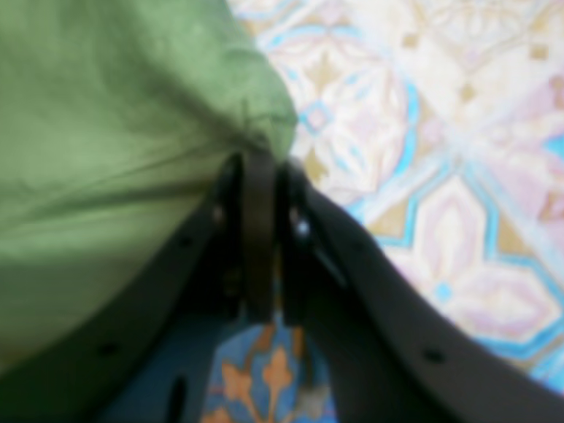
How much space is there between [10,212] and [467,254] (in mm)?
186

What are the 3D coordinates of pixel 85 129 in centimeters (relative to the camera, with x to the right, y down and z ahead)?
(-8.3, -3.5, 16.5)

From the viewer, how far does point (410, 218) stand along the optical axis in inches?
6.54

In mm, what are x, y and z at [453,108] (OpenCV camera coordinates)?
(72, -44, 170)

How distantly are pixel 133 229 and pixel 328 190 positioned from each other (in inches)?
3.22

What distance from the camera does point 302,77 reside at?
0.585ft

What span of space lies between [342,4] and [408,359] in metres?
0.17

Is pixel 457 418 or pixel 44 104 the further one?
pixel 44 104

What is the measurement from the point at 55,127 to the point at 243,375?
0.13 meters

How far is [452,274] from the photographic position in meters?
0.16

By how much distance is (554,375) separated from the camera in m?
0.15

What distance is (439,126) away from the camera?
17.0cm

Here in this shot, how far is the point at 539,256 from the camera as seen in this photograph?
6.28 inches

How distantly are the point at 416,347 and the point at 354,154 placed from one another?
122 mm

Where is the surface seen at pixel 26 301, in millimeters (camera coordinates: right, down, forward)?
(-104, 37, 160)

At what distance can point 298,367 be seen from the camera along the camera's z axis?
162 mm

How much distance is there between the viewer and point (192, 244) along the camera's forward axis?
8.3 cm

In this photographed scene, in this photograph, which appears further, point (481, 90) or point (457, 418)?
point (481, 90)

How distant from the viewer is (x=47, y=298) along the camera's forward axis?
0.16 m

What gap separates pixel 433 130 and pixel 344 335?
0.12 metres

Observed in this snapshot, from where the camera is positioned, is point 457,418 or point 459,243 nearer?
point 457,418
